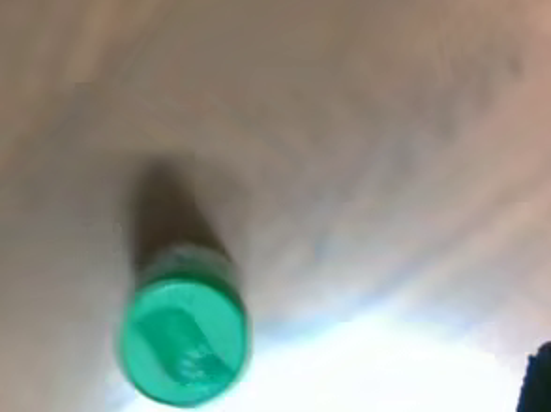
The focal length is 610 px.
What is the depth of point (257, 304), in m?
0.381
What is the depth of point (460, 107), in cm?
36.2
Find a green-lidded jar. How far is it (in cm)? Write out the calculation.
Position in the image: (184, 332)
Edges: (127, 309), (248, 342)
Span in the image = sqrt((248 - 127)^2 + (342 - 309)^2) = 125 px
Real span ≈ 6.1 cm
Depth = focal length * real span / span in the image = 610 * 6.1 / 125 = 29.8 cm
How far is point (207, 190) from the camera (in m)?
0.374
